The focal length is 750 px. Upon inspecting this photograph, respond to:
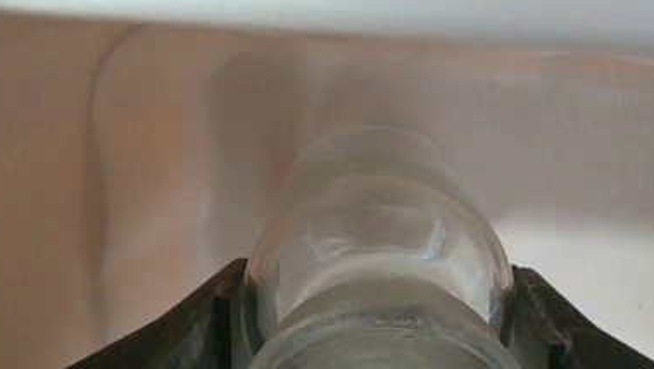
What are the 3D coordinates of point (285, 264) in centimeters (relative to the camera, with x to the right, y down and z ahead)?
(-0.6, 1.3, 12.5)

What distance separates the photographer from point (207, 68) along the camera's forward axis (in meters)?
0.17

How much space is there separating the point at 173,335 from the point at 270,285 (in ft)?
0.08

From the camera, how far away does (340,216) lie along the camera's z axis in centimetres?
12.7

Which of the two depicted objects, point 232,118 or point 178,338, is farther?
point 232,118

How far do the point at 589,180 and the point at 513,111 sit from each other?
2.6 centimetres

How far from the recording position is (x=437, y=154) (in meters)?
0.17

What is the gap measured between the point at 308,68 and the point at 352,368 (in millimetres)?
87

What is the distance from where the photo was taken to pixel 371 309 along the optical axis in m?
0.10

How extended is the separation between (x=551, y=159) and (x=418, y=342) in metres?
0.09

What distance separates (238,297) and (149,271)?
0.218 ft

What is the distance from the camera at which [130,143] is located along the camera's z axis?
0.574 ft

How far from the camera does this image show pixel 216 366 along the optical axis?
109mm

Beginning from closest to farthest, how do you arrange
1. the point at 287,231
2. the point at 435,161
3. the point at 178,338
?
the point at 178,338 < the point at 287,231 < the point at 435,161

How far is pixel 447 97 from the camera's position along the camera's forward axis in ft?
0.57

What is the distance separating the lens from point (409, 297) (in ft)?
0.35

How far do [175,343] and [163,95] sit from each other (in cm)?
8.6

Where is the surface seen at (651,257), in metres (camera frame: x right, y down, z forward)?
(0.082, 0.018, 0.180)

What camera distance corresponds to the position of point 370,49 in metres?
0.17

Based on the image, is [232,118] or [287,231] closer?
[287,231]

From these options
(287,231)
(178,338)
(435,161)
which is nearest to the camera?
(178,338)

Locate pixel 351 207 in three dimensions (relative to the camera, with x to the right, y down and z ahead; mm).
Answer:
(4, 4, 128)
